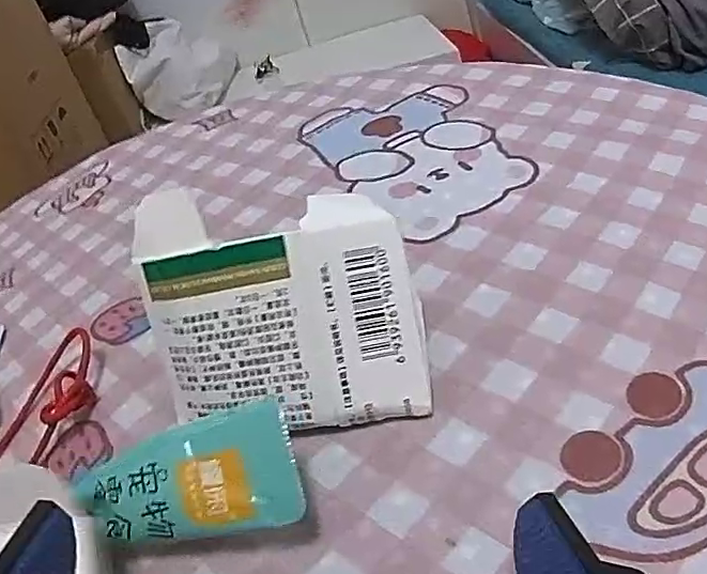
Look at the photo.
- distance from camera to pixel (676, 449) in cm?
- around 14.6 centimetres
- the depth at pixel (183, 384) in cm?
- around 18.1 centimetres
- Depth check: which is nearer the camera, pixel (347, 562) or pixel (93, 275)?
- pixel (347, 562)
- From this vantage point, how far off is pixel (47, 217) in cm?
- around 34.9 centimetres
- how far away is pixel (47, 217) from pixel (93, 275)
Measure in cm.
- around 9.5 centimetres
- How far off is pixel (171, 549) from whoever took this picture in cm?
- around 16.1 centimetres
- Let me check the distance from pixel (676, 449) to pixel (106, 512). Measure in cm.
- around 14.5 centimetres
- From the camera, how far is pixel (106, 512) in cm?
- around 15.4 centimetres
